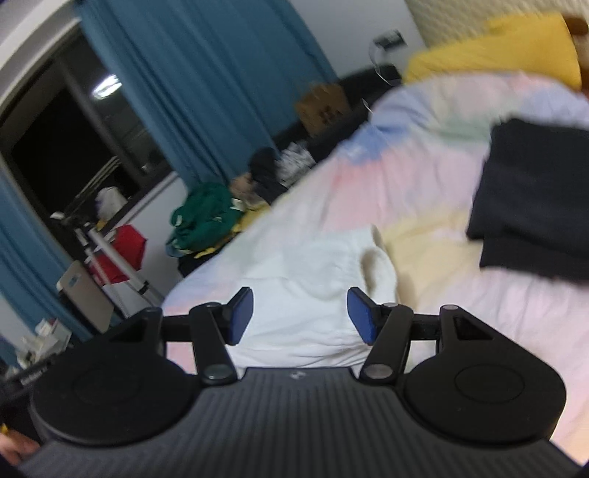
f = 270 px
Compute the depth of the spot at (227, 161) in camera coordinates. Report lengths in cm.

174.4 centimetres

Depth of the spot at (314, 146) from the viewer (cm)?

119.4 centimetres

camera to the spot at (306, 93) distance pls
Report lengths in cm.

165.4 centimetres

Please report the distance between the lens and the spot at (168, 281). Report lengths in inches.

70.6 inches

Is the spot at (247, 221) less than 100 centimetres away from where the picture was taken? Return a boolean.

False

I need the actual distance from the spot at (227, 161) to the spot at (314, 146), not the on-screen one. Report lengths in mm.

782 millimetres

